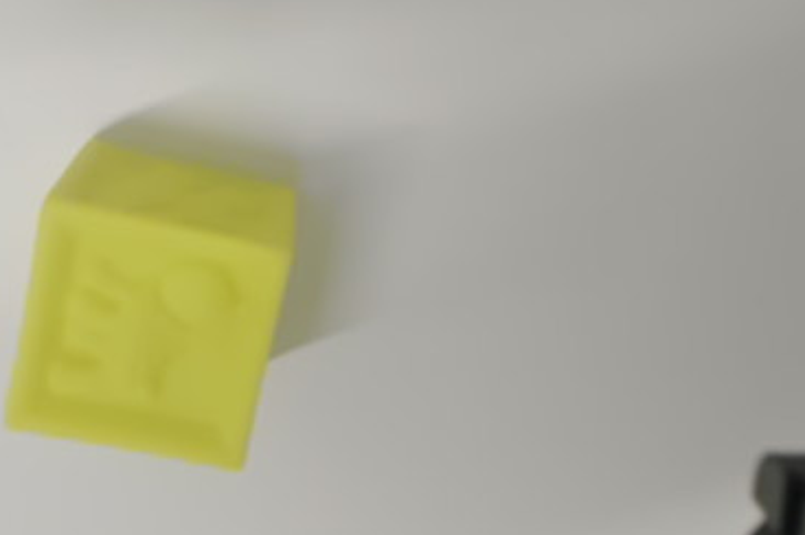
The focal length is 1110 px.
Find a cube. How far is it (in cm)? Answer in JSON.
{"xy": [163, 255], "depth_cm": 23.8}
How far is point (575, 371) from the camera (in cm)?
29.9
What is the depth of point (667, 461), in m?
0.306
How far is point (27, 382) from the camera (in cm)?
24.4
